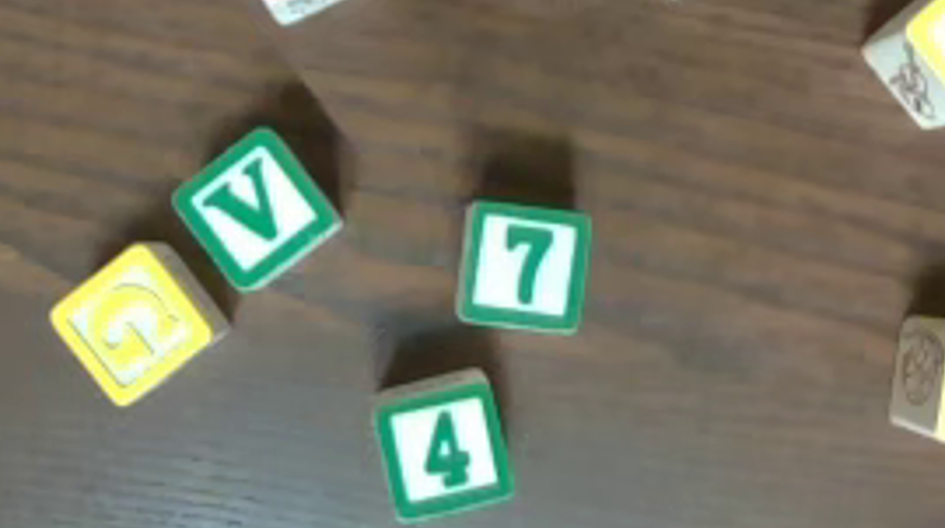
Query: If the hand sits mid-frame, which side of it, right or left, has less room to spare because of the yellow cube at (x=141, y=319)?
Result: left
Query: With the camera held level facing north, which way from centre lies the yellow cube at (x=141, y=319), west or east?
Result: west
